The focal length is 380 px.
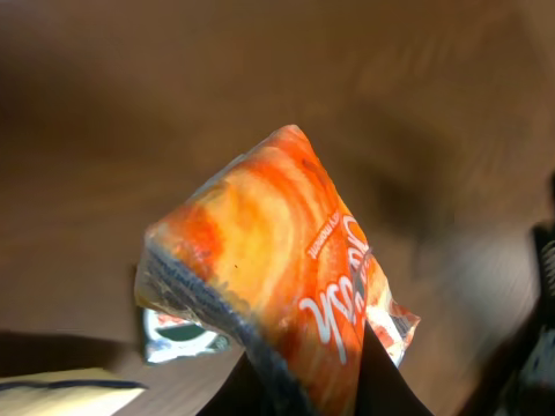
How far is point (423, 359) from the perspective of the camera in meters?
0.405

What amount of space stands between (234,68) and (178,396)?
0.299 m

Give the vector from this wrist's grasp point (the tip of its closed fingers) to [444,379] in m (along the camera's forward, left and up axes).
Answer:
(0.317, -0.184, -0.163)

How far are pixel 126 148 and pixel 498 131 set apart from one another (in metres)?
0.537

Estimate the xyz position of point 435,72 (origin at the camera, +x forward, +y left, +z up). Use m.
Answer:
(0.523, -0.228, 0.196)

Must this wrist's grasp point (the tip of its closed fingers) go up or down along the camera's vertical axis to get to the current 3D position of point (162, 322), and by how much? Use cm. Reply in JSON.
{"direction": "down", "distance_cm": 5.6}

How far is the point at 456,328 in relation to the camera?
17.16 inches

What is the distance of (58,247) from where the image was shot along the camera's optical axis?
11.23 inches

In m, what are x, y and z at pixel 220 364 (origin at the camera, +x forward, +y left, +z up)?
(0.315, 0.047, -0.130)

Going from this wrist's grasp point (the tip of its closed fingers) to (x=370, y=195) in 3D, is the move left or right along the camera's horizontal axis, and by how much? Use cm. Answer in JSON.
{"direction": "right", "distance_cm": 9.9}

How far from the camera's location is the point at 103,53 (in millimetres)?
328

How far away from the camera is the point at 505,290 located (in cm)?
49.1

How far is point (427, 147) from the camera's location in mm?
481

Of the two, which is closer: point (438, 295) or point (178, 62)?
point (178, 62)

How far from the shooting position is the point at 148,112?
334mm

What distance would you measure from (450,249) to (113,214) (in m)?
0.383

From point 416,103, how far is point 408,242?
19.3 cm

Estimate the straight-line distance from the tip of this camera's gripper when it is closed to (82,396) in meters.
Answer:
0.197

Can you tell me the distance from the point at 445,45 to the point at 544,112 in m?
0.258

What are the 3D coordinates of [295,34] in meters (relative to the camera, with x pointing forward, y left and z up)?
(0.423, -0.021, 0.197)

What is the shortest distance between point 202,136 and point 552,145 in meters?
0.626

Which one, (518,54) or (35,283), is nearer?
(35,283)

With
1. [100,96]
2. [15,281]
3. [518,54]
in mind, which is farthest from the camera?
[518,54]

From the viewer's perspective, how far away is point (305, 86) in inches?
16.30

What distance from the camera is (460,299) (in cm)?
44.9

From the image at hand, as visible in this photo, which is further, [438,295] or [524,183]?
[524,183]

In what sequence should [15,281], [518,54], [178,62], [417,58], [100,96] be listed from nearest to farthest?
[15,281]
[100,96]
[178,62]
[417,58]
[518,54]
